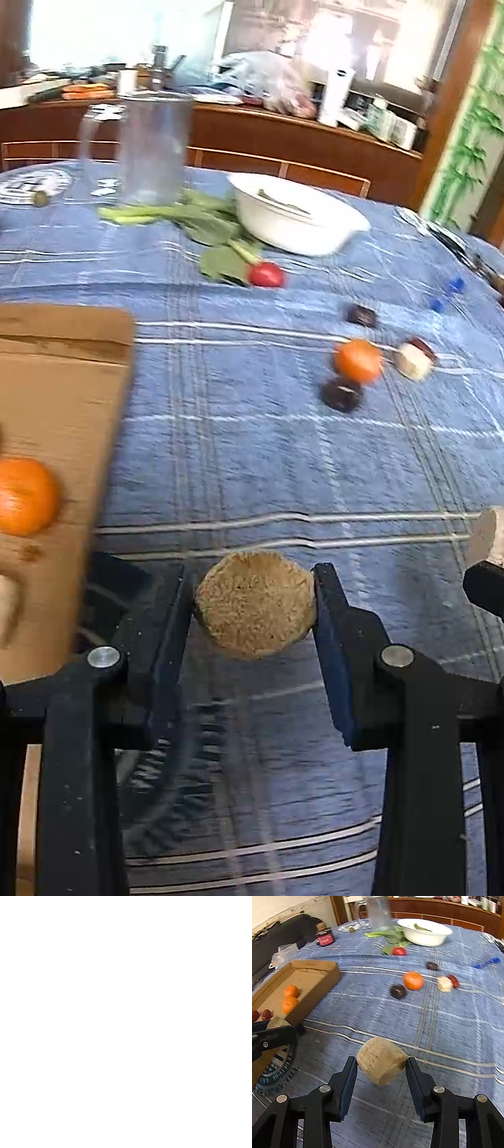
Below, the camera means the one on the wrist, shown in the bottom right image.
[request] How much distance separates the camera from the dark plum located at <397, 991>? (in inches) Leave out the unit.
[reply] 9.2
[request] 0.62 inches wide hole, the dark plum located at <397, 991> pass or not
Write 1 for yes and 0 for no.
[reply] 0
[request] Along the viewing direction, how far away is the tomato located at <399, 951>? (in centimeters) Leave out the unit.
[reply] 30.9
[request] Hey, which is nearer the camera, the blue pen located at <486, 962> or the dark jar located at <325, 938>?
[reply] blue pen
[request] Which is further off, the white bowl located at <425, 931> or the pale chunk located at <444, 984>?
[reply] white bowl
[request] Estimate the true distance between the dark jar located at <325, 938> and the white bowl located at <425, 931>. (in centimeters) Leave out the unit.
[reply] 34.4
